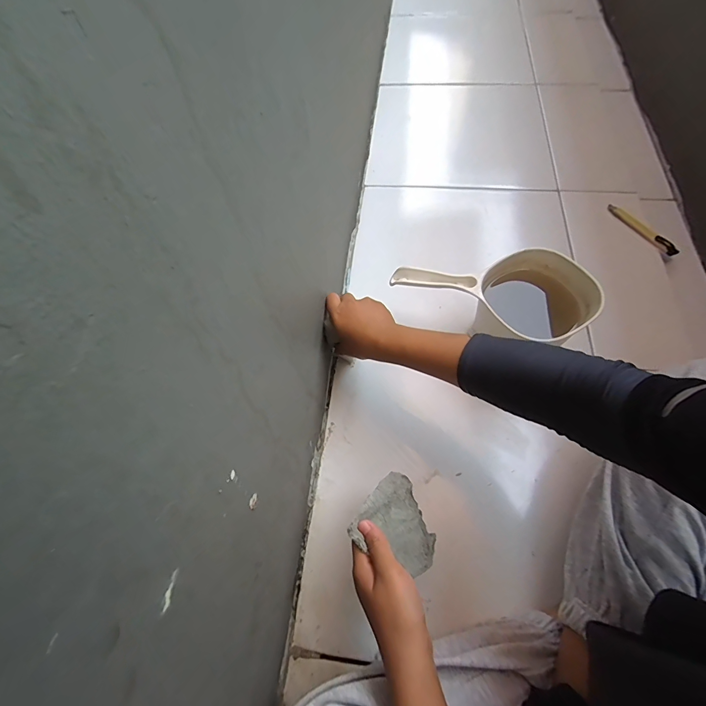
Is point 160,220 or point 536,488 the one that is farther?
point 536,488

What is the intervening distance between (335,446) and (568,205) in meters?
0.637

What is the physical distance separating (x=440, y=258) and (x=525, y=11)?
0.865 m

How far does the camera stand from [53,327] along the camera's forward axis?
0.357 ft

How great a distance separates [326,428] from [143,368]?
40.7 cm

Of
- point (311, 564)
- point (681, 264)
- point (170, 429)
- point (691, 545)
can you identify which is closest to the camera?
point (170, 429)

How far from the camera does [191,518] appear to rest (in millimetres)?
196

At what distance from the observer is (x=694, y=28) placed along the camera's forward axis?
80.1 cm

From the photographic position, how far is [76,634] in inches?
4.87

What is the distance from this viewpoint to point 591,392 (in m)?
0.279

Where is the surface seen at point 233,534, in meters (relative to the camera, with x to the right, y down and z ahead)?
(-0.082, 0.125, 0.253)

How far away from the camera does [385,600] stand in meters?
0.304

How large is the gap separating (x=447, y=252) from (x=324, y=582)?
699mm

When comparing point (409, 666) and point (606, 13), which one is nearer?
point (409, 666)

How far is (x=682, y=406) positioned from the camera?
231 mm

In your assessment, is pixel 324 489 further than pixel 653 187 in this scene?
No

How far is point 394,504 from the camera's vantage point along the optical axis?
1.275ft

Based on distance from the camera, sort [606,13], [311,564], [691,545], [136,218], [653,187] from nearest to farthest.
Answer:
1. [136,218]
2. [691,545]
3. [311,564]
4. [653,187]
5. [606,13]

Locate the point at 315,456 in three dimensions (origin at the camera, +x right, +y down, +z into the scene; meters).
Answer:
(-0.053, 0.144, 0.513)

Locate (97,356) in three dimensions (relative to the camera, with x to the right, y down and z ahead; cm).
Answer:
(-8.7, 0.1, 12.5)

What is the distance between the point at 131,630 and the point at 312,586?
0.346 m

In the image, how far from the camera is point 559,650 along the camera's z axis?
35.2cm

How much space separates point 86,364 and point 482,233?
81.6cm
